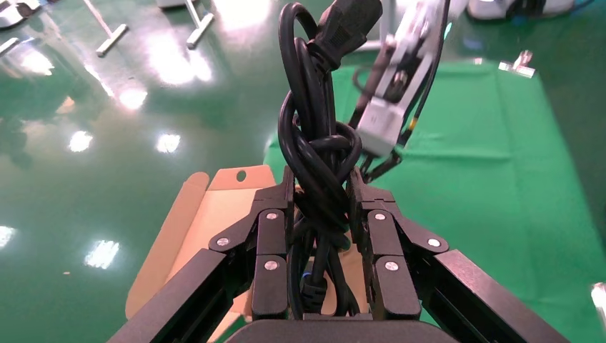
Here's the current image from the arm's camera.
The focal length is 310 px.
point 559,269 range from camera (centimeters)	46.0
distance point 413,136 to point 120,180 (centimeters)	69.9
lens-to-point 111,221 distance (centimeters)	68.3
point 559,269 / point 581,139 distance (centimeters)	27.9
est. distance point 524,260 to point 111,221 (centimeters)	79.6
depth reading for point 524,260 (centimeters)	47.7
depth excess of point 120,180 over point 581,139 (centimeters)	17.8
